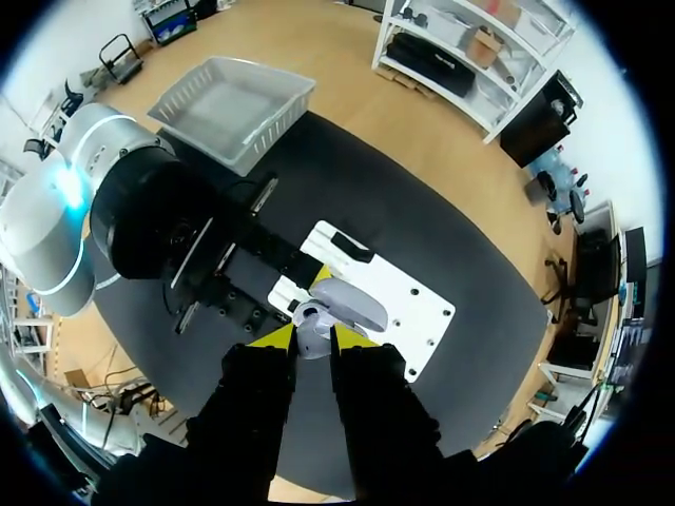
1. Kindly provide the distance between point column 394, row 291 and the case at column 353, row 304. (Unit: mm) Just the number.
257
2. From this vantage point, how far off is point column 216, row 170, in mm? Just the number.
383
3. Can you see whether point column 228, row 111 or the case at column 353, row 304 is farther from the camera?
point column 228, row 111
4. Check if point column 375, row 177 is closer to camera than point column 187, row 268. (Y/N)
N
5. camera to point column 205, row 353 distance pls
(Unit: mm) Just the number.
318
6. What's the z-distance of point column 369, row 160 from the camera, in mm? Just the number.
403
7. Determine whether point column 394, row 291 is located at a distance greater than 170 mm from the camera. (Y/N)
Y
